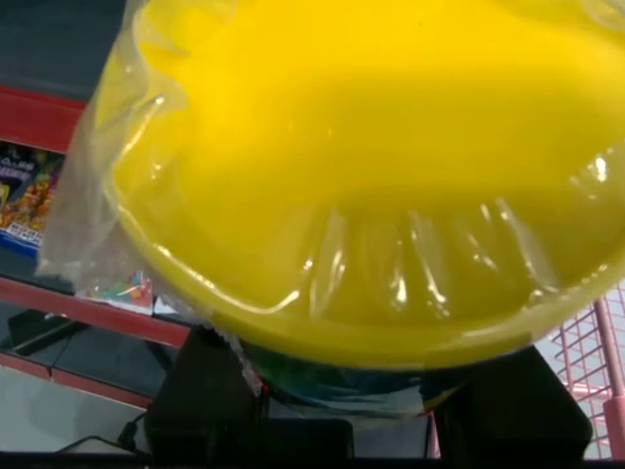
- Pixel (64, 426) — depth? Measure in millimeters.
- 1023 mm.
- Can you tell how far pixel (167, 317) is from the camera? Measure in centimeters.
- 64.6 cm.
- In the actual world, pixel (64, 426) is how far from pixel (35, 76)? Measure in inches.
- 39.4 in.
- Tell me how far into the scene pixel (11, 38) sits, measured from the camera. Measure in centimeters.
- 33.8 cm.
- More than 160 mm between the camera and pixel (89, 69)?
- Yes.
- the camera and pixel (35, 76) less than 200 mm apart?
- No.
